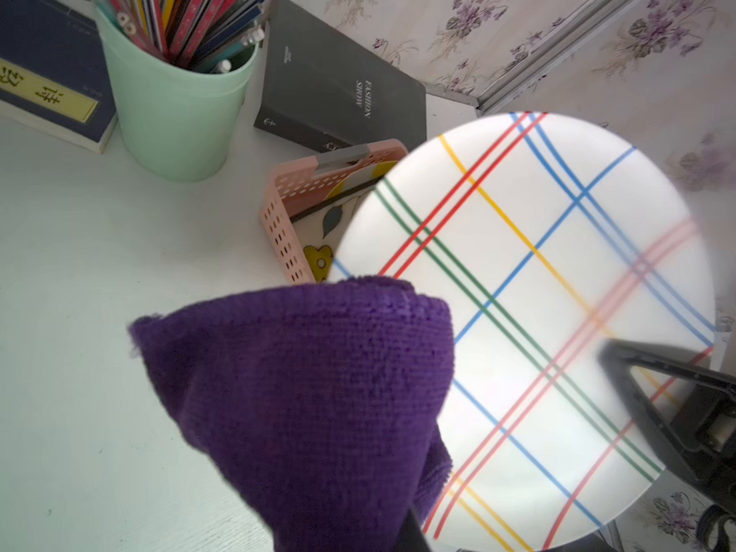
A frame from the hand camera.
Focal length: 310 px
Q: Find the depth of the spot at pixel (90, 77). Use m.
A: 0.300 metres
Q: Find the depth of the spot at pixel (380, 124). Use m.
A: 0.469 metres
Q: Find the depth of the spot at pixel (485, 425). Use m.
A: 0.201 metres
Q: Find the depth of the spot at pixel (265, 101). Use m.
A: 0.367 metres
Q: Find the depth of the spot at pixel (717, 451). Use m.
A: 0.188 metres
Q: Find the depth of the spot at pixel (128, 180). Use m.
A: 0.311 metres
